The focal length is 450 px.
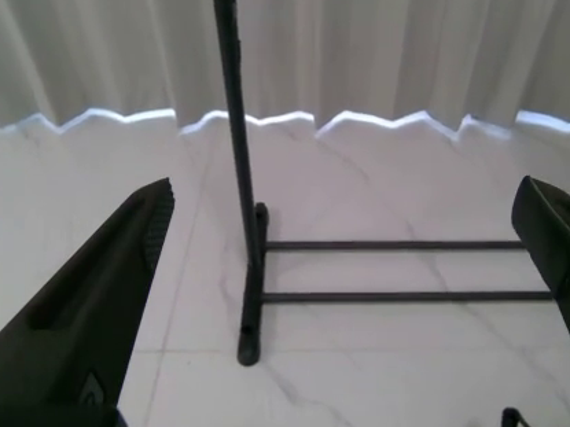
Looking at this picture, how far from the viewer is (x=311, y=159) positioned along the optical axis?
1259 mm

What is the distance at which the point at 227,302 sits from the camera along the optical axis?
0.930m

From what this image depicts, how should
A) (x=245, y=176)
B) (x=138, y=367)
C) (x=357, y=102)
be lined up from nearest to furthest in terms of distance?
(x=245, y=176) → (x=138, y=367) → (x=357, y=102)

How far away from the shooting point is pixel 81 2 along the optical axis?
3.865 feet

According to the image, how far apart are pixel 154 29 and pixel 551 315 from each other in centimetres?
119.1

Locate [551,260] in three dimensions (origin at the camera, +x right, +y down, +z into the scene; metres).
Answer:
(0.111, 0.019, 0.178)

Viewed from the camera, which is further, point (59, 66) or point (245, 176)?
point (59, 66)

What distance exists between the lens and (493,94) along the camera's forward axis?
1.299 m

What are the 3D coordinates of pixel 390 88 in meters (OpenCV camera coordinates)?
(0.321, -0.375, 1.304)

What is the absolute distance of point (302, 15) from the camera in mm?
1188

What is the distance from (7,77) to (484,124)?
143.5 centimetres

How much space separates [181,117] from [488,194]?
2.968 feet

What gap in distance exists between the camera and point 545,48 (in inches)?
47.97

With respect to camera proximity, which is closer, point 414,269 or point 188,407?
point 188,407

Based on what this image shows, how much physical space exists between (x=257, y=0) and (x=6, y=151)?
2.736 ft

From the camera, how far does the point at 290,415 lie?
759mm

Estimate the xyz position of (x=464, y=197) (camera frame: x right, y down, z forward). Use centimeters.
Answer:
(47.7, -4.3, 114.1)

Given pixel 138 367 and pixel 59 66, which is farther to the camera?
pixel 59 66

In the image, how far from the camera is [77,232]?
3.517 feet

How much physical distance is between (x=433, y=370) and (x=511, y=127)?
0.889 meters

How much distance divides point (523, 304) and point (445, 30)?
765 millimetres

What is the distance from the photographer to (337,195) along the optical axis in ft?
3.783

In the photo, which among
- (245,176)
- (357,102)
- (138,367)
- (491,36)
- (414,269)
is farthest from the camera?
(357,102)
